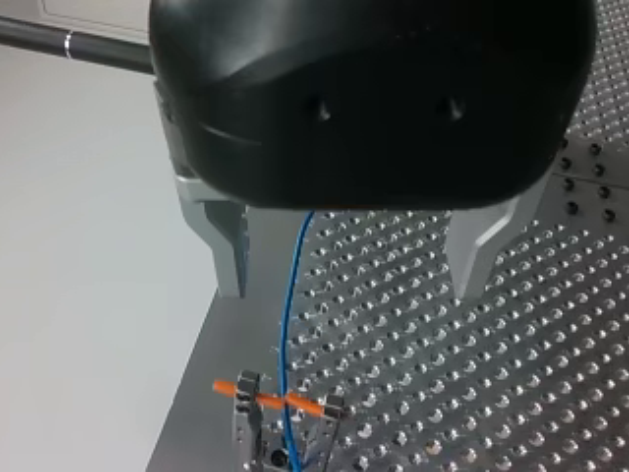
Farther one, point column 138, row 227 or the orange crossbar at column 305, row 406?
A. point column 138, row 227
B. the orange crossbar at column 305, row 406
A. point column 138, row 227

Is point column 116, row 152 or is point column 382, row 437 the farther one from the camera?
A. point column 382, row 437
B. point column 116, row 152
B. point column 116, row 152

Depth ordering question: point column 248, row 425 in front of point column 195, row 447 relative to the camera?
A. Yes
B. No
A. Yes

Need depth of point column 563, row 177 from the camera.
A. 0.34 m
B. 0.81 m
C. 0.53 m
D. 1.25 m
C. 0.53 m

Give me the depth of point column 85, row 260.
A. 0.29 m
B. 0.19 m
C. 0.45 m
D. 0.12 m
C. 0.45 m

